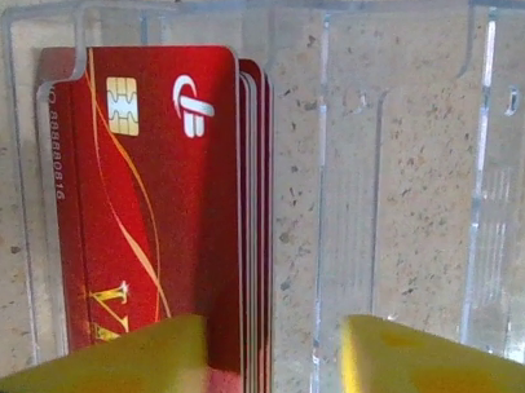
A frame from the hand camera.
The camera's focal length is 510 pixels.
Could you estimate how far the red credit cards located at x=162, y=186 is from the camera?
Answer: 91 millimeters
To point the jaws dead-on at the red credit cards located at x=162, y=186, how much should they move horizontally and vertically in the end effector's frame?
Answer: left by 20 millimeters, up by 26 millimeters
